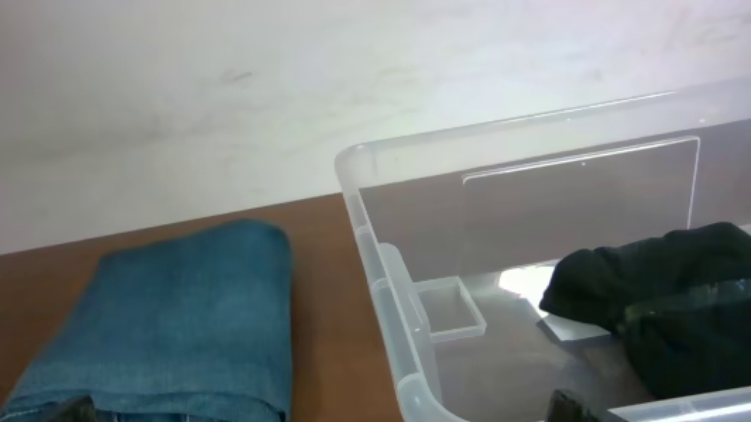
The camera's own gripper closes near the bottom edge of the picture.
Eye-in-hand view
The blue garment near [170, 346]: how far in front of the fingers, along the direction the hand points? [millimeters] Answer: 186 millimeters
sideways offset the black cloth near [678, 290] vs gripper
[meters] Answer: Right by 0.23 meters
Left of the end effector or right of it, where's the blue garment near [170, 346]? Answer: Left
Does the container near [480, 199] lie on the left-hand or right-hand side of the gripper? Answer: Right
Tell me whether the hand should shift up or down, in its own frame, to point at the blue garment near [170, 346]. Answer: Down
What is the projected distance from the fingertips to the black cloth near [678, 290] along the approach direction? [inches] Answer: 7 inches
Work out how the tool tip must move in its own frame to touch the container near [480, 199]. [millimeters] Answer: Right by 126 millimeters / down by 51 millimeters / forward by 285 millimeters
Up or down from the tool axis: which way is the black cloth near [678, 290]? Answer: Down
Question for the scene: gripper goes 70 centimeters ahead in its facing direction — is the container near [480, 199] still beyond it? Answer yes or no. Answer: No
